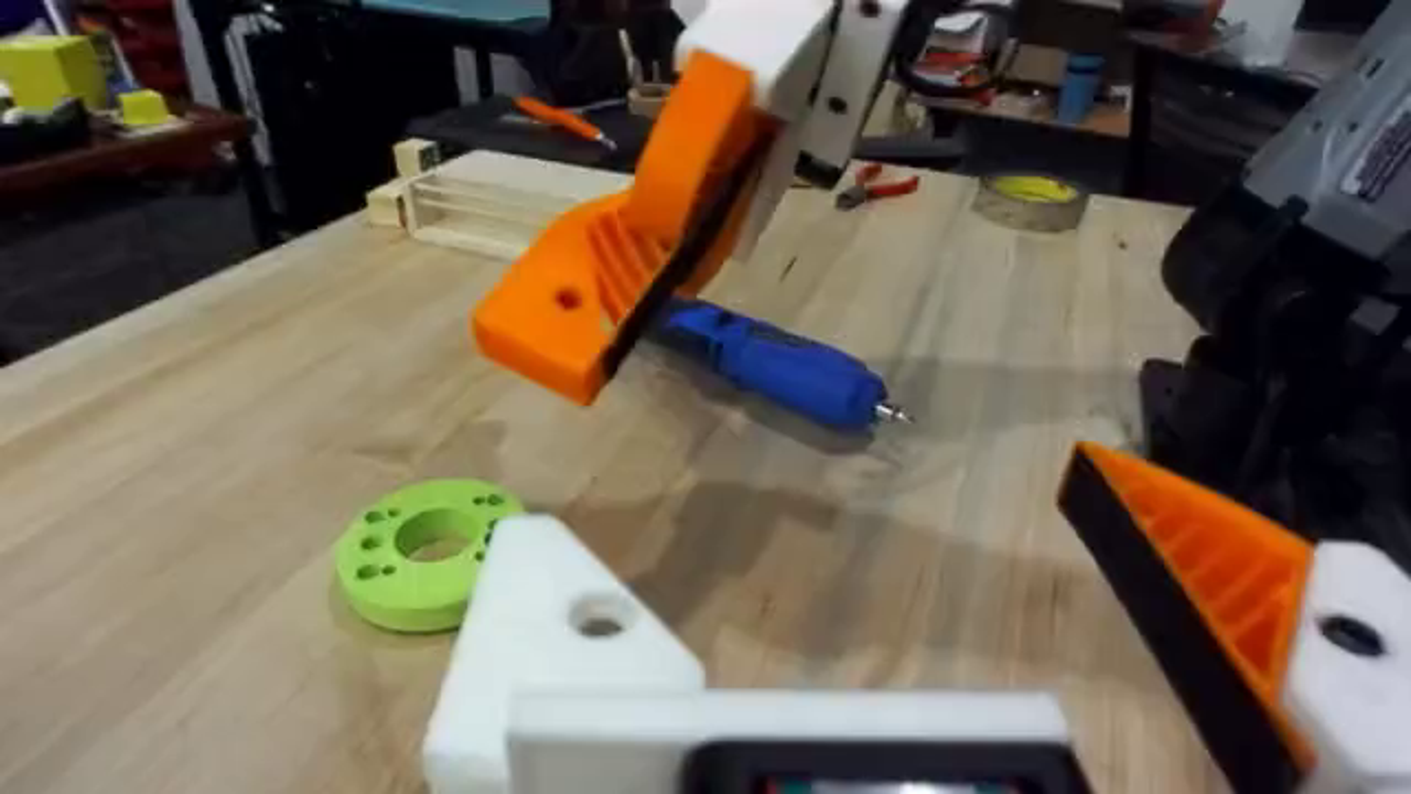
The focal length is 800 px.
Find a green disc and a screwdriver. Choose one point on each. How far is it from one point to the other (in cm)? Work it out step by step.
Green disc: at (408, 552), depth ≈ 38.6 cm
Screwdriver: at (777, 365), depth ≈ 48.6 cm
Gap across the image ≈ 21.0 cm
Depth gap = 48.6 − 38.6 = 10.0 cm
Distance = √(gap across the image² + depth gap²) = √(21.0² + 10.0²) = 23.3 cm
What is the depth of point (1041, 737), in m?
0.099
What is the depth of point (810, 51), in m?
0.235
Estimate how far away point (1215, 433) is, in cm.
43.5
